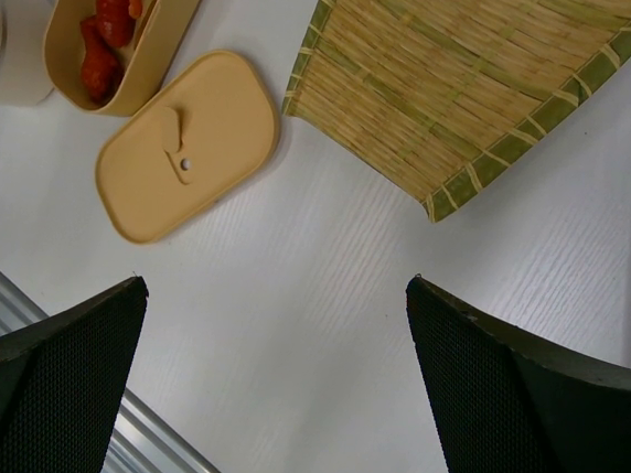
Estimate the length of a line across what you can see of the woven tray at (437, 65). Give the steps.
True size ≈ 16.9 cm
Opposite edges: (288, 89), (596, 89)
Apparent size = 596 - 288 = 308 px
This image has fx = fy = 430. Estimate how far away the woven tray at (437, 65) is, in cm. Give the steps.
Distance from the camera = focal length × true size / apparent size = 430 × 16.9 / 308 = 23.6 cm
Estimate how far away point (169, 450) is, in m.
0.401
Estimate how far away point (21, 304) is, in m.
0.479
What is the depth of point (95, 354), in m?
0.111
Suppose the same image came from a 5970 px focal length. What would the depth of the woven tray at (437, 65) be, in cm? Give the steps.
Distance from the camera = focal length × true size / apparent size = 5970 × 16.9 / 308 = 327.6 cm
